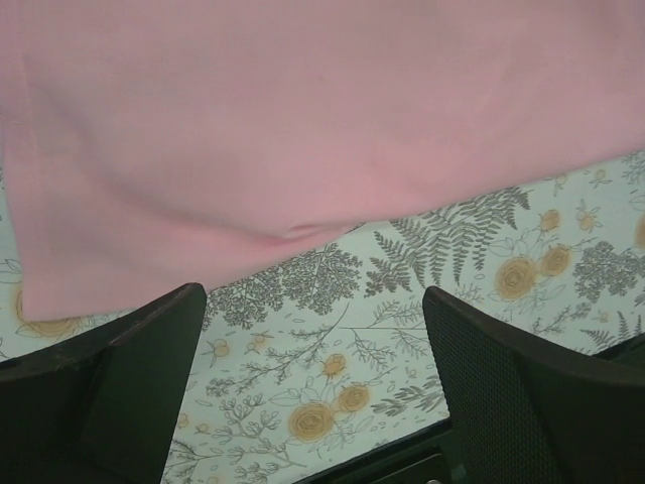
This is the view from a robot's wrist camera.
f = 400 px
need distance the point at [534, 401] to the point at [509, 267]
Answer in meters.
~0.294 meters

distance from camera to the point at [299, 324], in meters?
0.310 meters.

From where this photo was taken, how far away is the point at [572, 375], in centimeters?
The point at [572, 375] sits about 6.6 centimeters away.

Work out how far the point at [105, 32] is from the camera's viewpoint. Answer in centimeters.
I'd estimate 23.2 centimeters.

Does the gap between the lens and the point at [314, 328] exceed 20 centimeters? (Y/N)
Y

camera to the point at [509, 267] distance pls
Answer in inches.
The camera is 13.3 inches from the point at [509, 267].

